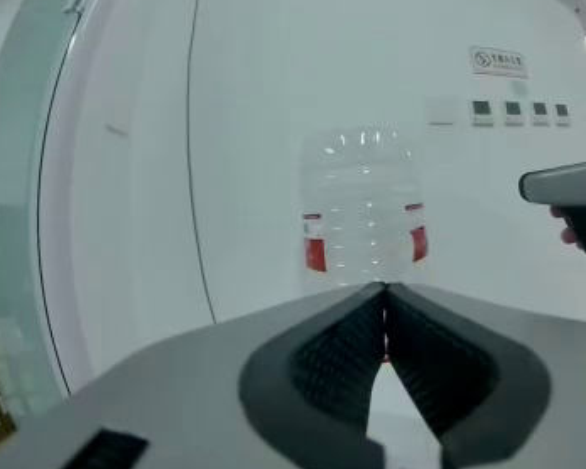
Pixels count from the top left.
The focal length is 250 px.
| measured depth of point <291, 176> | 70.5 cm |
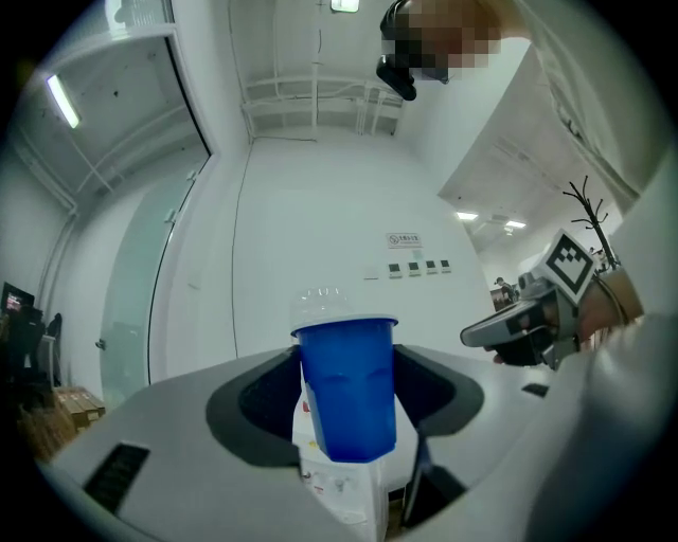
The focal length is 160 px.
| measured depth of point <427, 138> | 121.3 cm |
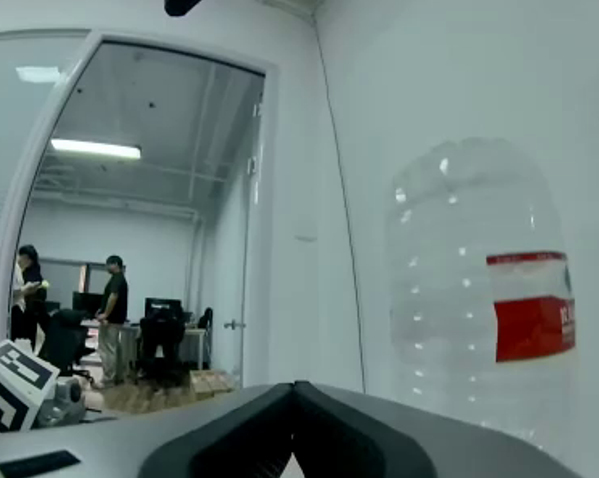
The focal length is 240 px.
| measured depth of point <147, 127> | 308.3 cm |
